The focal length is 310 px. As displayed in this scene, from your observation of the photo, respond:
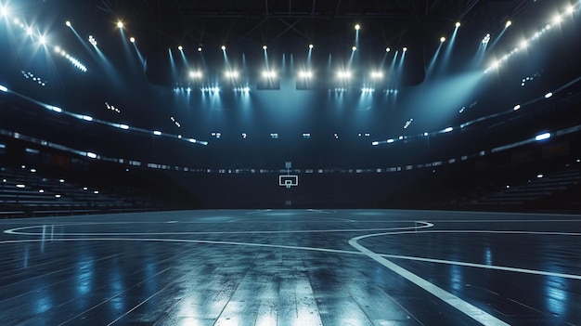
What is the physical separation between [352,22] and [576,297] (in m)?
15.3

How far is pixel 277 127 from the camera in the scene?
3117 centimetres

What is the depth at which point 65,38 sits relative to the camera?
1552 centimetres

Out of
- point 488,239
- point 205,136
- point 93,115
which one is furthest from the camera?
point 205,136

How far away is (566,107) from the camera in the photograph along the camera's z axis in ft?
63.7

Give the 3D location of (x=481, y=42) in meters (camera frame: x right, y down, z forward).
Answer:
(10.84, -6.86, 17.58)

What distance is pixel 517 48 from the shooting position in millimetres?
18000

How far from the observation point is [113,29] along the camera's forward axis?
15.0 meters

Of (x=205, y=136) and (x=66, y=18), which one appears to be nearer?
(x=66, y=18)

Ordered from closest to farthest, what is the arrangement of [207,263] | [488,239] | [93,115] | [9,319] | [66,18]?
[9,319], [207,263], [488,239], [66,18], [93,115]

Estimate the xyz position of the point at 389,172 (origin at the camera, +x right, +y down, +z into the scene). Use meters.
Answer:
(11.24, 1.06, 35.16)

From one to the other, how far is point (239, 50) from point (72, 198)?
14.1m

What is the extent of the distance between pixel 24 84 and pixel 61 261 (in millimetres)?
20139

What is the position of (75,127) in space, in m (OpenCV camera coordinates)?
(-16.11, -2.65, 23.19)

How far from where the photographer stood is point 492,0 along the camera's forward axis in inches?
536

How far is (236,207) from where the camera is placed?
33.2m

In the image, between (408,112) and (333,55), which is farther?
(408,112)

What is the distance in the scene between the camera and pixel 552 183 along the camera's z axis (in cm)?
1923

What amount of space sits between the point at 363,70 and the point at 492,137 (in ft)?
43.8

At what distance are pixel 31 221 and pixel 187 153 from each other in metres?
20.6

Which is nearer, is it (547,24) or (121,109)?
(547,24)

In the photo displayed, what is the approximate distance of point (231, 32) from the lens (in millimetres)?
16375

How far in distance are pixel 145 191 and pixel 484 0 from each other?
2791 cm
